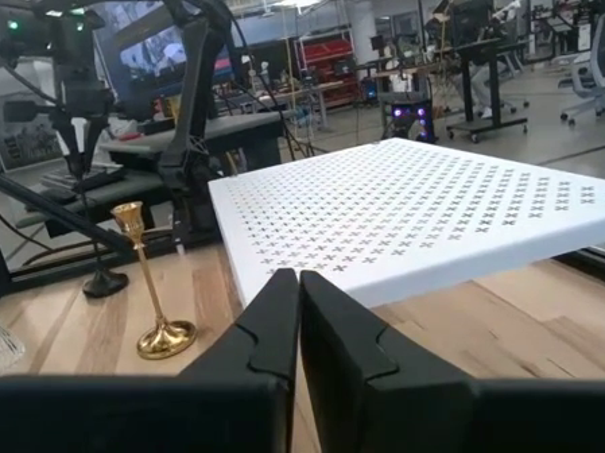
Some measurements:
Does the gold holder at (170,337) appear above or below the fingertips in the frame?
The gold holder at (170,337) appears below the fingertips in the frame.
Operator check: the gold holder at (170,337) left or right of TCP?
I'm going with left.
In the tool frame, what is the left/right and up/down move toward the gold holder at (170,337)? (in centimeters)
Go 10.5 centimetres left and 23.9 centimetres down.
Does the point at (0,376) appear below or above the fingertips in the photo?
In the photo, the point at (0,376) is below the fingertips.
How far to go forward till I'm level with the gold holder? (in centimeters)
Approximately 30.4 centimetres.
